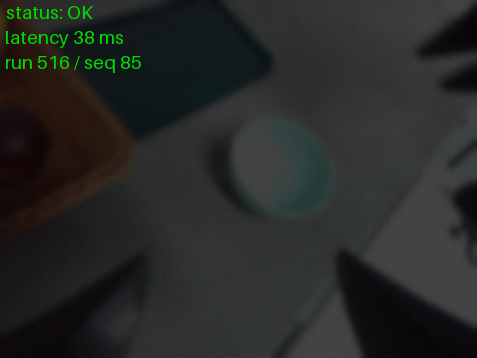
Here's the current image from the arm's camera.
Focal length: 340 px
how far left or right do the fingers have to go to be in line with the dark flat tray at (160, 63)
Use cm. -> left 10.7
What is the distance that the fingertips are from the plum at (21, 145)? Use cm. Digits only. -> 23.5
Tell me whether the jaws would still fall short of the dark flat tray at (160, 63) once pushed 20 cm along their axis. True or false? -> True.
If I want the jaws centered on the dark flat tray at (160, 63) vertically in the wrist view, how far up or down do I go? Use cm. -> up 5.9
